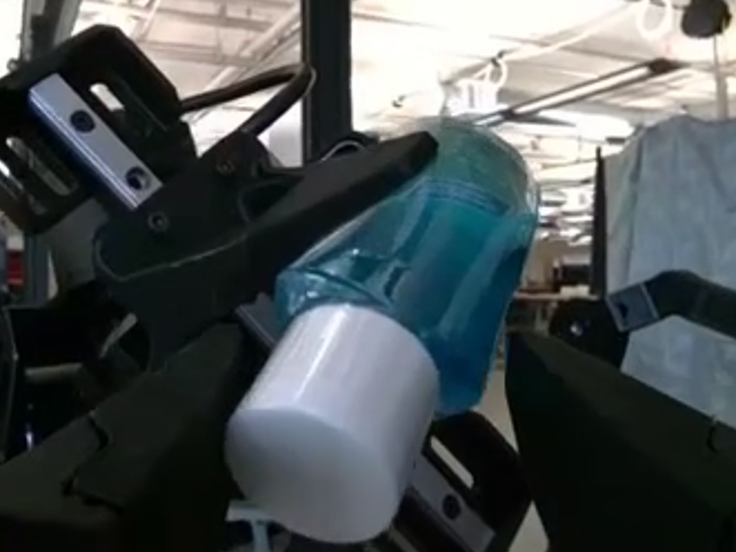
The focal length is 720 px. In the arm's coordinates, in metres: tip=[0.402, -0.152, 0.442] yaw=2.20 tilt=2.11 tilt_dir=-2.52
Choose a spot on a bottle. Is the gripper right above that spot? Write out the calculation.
Bottle: pixel (388, 363)
Where the gripper would land: (380, 371)
Offset right in the image: about -0.001 m
Offset up in the image: about -0.017 m
Image right, in the arm's axes = (cos(yaw), sin(yaw)) = (cos(2.20), sin(2.20)) = (-0.589, 0.808)
Image up, in the arm's axes = (-sin(yaw), cos(yaw)) = (-0.808, -0.589)
Move = offset right * image right + offset up * image up = -0.001 * (-0.589, 0.808) + (-0.017) * (-0.808, -0.589) = (0.014, 0.009) m
Goal = tip + move = (0.402, -0.152) + (0.014, 0.009) = (0.416, -0.143) m
Length of the move = sqrt(0.014^2 + 0.009^2) = 0.017 m
Lined up (within 0.02 m)? 0.017 < 0.02, so yes
